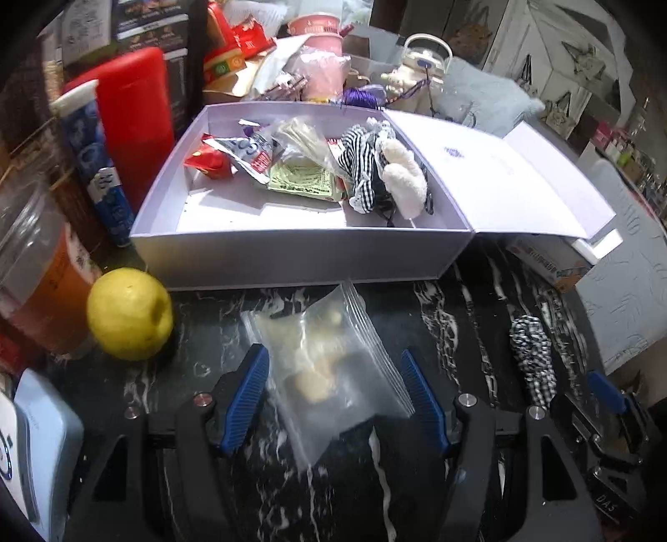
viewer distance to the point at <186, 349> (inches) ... 5
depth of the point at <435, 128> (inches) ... 10
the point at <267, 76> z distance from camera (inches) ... 10
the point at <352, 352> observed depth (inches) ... 6
